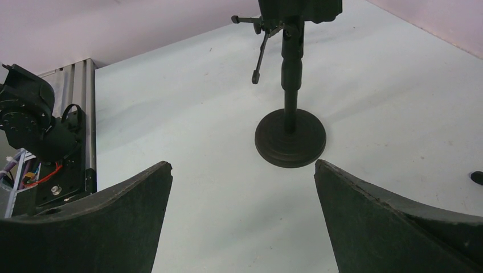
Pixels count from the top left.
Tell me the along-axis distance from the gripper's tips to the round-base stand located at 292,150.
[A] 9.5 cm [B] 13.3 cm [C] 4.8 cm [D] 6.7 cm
B
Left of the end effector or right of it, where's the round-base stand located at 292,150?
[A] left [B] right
B
